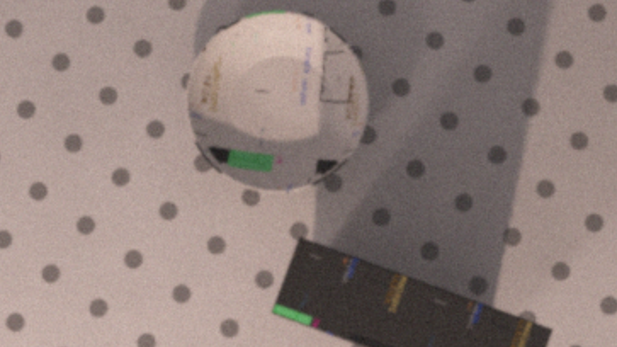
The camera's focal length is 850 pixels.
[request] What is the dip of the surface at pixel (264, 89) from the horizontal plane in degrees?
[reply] 0°
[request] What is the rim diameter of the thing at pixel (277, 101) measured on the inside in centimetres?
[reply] 11.2 cm
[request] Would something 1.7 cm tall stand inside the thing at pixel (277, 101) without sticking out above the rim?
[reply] Yes
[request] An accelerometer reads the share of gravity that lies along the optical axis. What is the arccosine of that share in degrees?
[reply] 8°
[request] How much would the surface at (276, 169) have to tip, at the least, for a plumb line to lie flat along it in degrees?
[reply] 61°
